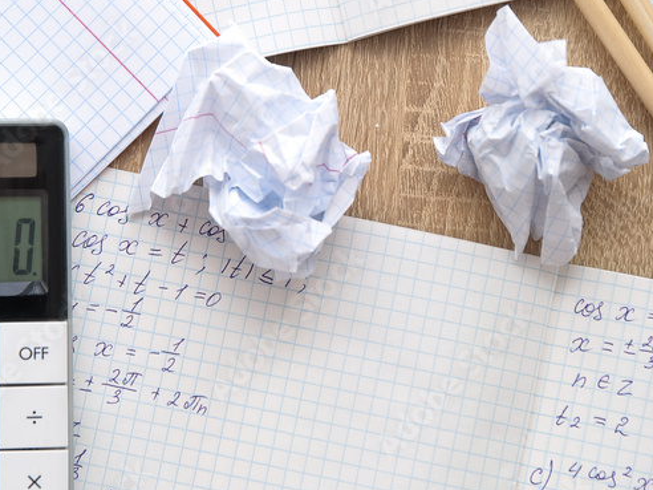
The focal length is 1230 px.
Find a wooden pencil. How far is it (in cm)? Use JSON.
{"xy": [599, 17], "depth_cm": 36.8}
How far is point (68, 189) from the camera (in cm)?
35.0
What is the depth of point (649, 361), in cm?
36.9
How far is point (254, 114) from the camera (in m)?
0.354
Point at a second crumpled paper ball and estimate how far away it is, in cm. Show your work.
Position in the image: (540, 138)
Endpoints: (506, 5), (564, 263)
Span in the image = √((564 - 506)² + (263 - 5)²) = 264 px
True span ≈ 7.7 cm
Distance from the camera = focal length × true span / span in the image = 1230 × 7.7 / 264 = 35.9 cm
